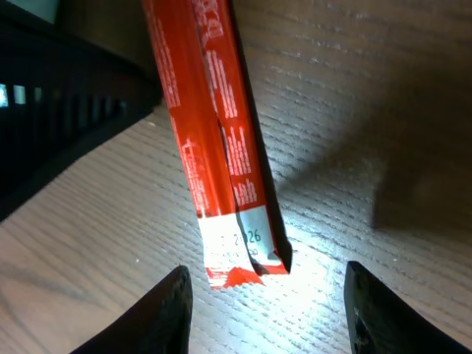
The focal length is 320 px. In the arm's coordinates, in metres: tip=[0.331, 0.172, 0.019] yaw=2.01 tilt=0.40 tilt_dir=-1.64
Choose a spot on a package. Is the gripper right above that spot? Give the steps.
Package: pixel (191, 30)
Spot straight below the gripper: (284, 256)
Gap right in the picture: about -0.032 m
Gap up in the picture: about 0.078 m
Picture right, in the arm's axes = (cos(yaw), sin(yaw)) = (cos(2.01), sin(2.01)) = (-0.425, 0.905)
Picture up, in the arm's axes = (-sin(yaw), cos(yaw)) = (-0.905, -0.425)
Move = gap right * picture right + gap up * picture up = -0.032 * (-0.425, 0.905) + 0.078 * (-0.905, -0.425) = (-0.057, -0.062) m
New position = tip + move = (0.331, 0.172) + (-0.057, -0.062) = (0.274, 0.110) m
Distance to move = sqrt((-0.057)^2 + (-0.062)^2) = 0.084 m
Lined up (within 0.02 m)? 0.084 >= 0.02, so no
